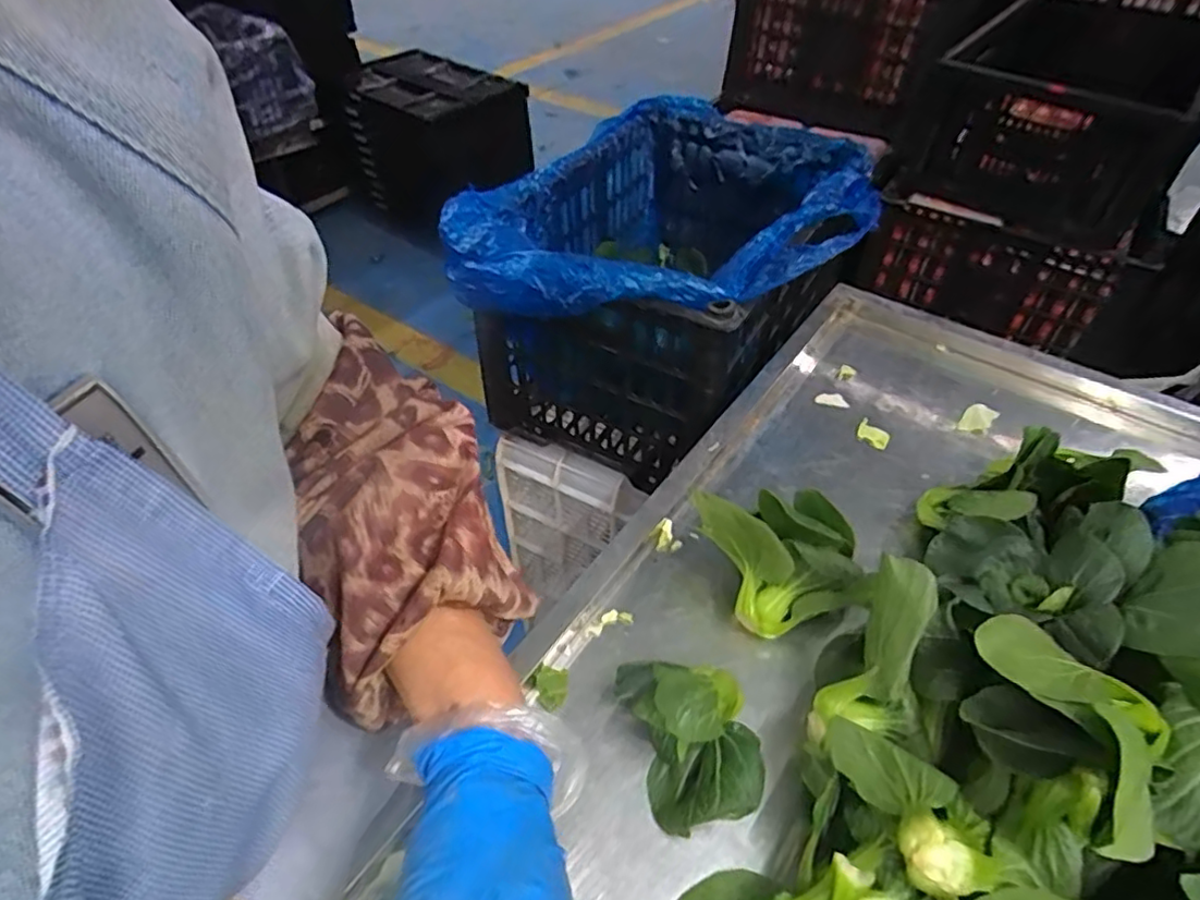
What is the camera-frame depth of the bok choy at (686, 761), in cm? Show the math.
Opposite edges: (633, 662), (687, 837)
Real size across the view ≈ 10.6 cm
Apparent size = √((687 − 633)² + (837 − 662)²) = 183 px
Focal length ≈ 660 px
Depth = focal length × real size ÷ apparent size = 660 × 10.6 ÷ 183 = 38.2 cm
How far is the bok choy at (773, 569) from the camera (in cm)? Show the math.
Opposite edges: (700, 530), (853, 532)
Real size across the view ≈ 10.3 cm
Apparent size = √((853 − 700)² + (532 − 530)²) = 153 px
Depth = focal length × real size ÷ apparent size = 660 × 10.3 ÷ 153 = 44.4 cm
